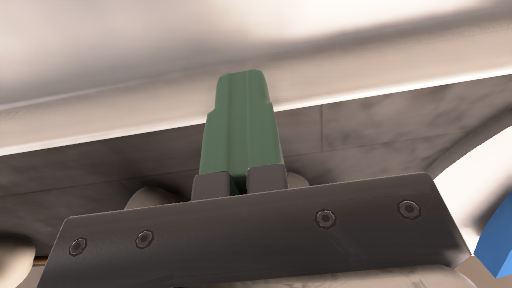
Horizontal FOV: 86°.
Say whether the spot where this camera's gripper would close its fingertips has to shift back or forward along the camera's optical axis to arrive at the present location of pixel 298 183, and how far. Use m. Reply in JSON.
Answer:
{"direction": "forward", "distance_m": 0.136}

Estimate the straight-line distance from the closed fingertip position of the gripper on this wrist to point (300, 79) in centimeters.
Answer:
4.2

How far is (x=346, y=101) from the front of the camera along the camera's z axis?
20.7 cm

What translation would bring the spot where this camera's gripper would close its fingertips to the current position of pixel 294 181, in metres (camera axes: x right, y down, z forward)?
(0.040, 0.055, 0.135)

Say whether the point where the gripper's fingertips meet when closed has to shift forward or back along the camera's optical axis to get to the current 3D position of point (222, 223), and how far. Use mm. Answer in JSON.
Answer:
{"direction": "back", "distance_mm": 64}

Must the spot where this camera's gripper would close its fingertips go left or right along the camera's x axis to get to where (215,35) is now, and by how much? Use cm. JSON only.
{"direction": "left", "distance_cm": 2.0}

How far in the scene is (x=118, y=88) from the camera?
183 mm

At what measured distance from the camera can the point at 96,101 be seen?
18.0 cm

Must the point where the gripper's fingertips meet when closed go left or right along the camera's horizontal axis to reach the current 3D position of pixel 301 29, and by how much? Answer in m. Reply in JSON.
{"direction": "right", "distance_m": 0.029}

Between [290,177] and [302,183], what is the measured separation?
0.014 meters

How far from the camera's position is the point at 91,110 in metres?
0.175

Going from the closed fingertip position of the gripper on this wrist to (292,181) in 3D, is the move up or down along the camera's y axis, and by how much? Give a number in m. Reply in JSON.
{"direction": "down", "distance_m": 0.055}

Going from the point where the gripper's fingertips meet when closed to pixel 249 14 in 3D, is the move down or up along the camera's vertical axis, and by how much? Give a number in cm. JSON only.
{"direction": "up", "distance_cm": 5.1}

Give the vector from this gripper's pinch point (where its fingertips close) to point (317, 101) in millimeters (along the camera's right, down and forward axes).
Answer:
(36, -4, 17)

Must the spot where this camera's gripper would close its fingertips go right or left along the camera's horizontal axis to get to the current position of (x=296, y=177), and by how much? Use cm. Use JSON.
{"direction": "right", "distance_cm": 4.3}

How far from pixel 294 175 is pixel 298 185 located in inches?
0.44

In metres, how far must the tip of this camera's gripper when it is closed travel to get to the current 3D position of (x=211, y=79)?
0.052

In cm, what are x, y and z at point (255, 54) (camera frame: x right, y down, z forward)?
(0.0, -5.5, 16.9)

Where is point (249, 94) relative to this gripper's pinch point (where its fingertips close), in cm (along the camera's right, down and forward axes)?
(0.1, 0.0, -2.6)

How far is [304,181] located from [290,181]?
0.066ft
